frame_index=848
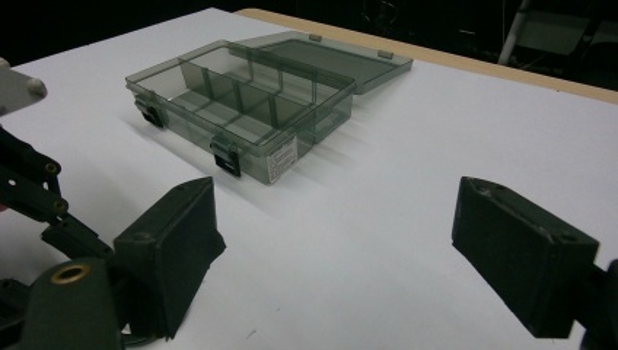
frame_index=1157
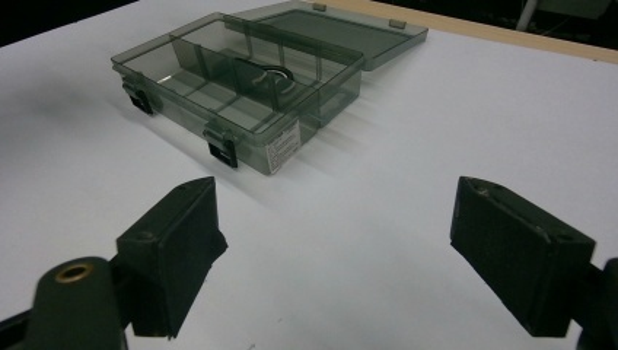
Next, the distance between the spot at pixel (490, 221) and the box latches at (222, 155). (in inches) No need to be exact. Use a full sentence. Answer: The distance separating the spot at pixel (490, 221) and the box latches at (222, 155) is roughly 8 inches.
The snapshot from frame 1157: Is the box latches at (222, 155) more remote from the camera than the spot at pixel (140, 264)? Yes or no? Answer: yes
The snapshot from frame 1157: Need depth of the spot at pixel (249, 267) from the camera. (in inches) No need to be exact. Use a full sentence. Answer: The spot at pixel (249, 267) lies at roughly 7 inches from the camera.
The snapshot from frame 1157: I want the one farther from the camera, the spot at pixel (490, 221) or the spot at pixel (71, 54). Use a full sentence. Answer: Of the spot at pixel (490, 221) and the spot at pixel (71, 54), the camera is farther from the spot at pixel (71, 54).
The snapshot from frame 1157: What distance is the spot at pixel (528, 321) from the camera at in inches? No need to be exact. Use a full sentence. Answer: Seen from the camera, the spot at pixel (528, 321) lies at a depth of 3 inches.
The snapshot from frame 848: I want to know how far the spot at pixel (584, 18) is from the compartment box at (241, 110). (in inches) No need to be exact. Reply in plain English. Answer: Straight-line distance, the spot at pixel (584, 18) to the compartment box at (241, 110): 60 inches.
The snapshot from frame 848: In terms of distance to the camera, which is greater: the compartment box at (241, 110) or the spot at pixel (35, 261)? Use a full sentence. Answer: Comparing the compartment box at (241, 110) with the spot at pixel (35, 261), the object at greater depth is the compartment box at (241, 110).
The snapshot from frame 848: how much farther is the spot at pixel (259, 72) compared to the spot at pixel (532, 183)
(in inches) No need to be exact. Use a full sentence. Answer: The range offset of the spot at pixel (259, 72) beyond the spot at pixel (532, 183) is 5 inches.
